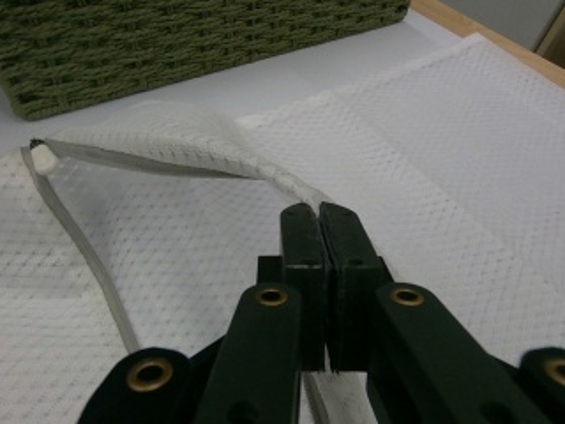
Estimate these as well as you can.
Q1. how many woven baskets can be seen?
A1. just one

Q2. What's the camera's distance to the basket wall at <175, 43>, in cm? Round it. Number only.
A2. 29

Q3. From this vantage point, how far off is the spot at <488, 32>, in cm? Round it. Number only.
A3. 45

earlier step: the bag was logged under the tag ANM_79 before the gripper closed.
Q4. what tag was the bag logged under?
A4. it was logged under the tag ANM_79.

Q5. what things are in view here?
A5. there's a white mesh bag with a grey-edged zip opening, a green woven basket, a white surface with a wooden edge, and the black gripper.

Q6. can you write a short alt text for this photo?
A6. a dark gripper holds the edge of a white mesh bag lying on a white surface.

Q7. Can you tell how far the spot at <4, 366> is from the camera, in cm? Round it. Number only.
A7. 17

